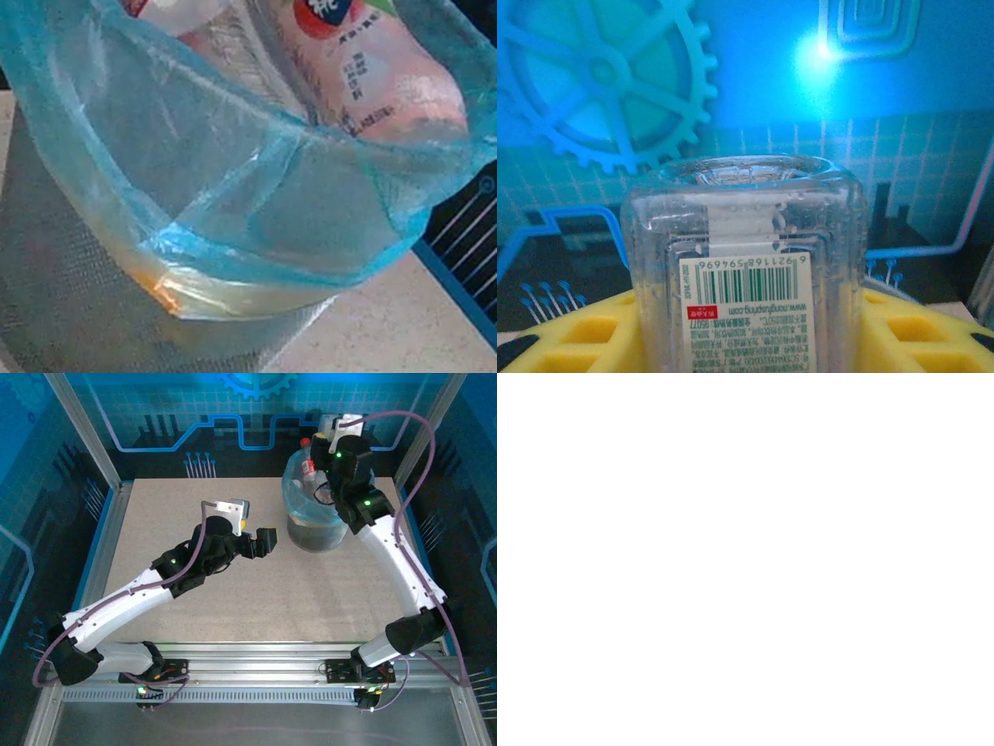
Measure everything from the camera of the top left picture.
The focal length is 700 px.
Say the depth of the bin located at (138,322).
A) 62.0 centimeters
B) 22.0 centimeters
C) 36.9 centimeters

C)

am i right that the spot at pixel (419,206) is further from camera than the spot at pixel (157,144)
A) Yes
B) No

A)

Please report the distance between the lens and the spot at pixel (93,176).
A) 27.5 centimeters
B) 7.4 centimeters
C) 14.3 centimeters
D) 53.0 centimeters

A)

How far back from the lens is the spot at pixel (424,86)?
A) 70.4 centimeters
B) 33.1 centimeters

B)

How far is the spot at pixel (354,123) from me, looking through this camera?
A) 33.1 centimeters
B) 49.5 centimeters

A)

How far from the camera would you say the spot at pixel (190,216) is?
A) 28.2 centimeters
B) 12.3 centimeters
C) 18.7 centimeters

A)

What distance separates the spot at pixel (401,246) from the camera?
A) 21.2 centimeters
B) 55.8 centimeters
C) 34.4 centimeters

C)

